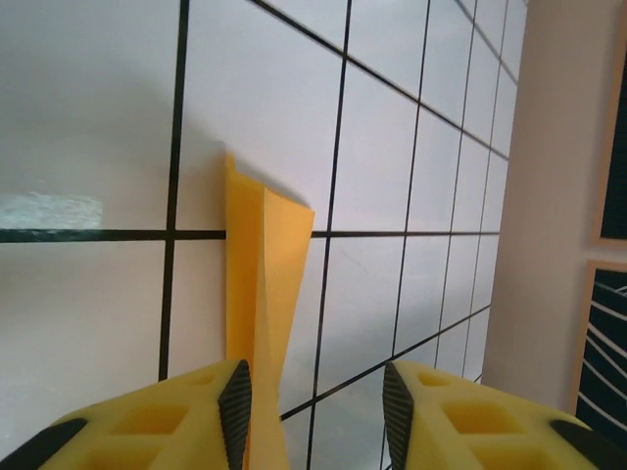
Determine whether the point at (220, 138) is positioned at a distance of less than 9.9 cm from the camera.

No

which one is more distant the point at (464, 182) or the point at (399, 384)
Reply in plain English.

The point at (464, 182) is further away.

The point at (453, 278) and the point at (114, 23): which is further from the camera? Reply in plain English.

Probably the point at (453, 278).

Which sits closer to the camera, the point at (32, 340) or the point at (391, 75), in this frame? Reply in plain English.

It looks like the point at (32, 340) is nearer.

Based on this photo, what's the distance between the point at (464, 182) and the point at (391, 75), in centimetres? Round it. Reply in plain English.

Around 18 cm, point to point.

Give an estimate of the distance between the point at (399, 384) and the point at (32, 340). Measure in centimetres. Round it. Reply in plain English.

~11 cm

